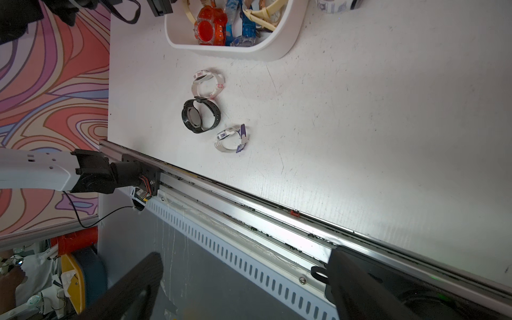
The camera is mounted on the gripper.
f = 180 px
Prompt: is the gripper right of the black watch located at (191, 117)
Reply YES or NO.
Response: YES

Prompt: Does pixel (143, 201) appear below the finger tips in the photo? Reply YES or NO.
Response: NO.

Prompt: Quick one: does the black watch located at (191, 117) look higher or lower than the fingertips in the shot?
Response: In the shot, the black watch located at (191, 117) appears higher than the fingertips.

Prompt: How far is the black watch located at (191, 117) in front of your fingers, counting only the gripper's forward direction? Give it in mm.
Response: The black watch located at (191, 117): 274 mm.

